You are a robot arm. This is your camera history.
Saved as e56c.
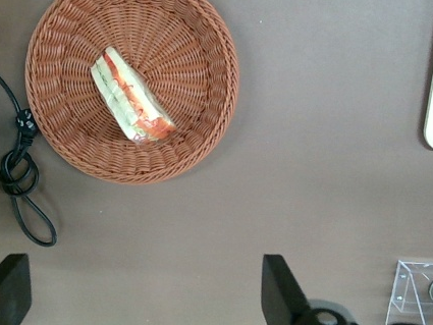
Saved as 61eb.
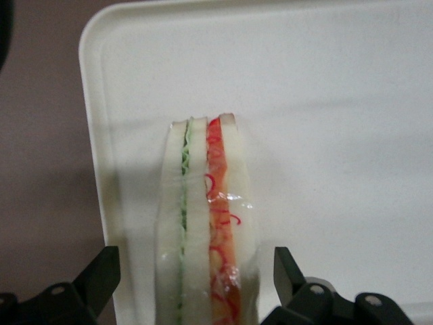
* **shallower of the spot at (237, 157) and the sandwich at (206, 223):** the sandwich at (206, 223)
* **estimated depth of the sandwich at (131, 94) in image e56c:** 48.8 centimeters
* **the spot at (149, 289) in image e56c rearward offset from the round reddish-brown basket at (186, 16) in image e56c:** 14.2 centimeters
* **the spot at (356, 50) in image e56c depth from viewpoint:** 59.5 centimeters
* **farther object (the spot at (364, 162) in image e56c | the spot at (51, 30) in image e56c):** the spot at (364, 162) in image e56c
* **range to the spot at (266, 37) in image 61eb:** 19.3 centimeters
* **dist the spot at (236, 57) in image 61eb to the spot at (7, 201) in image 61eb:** 20.9 centimeters
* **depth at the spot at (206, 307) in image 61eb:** 11.5 centimeters
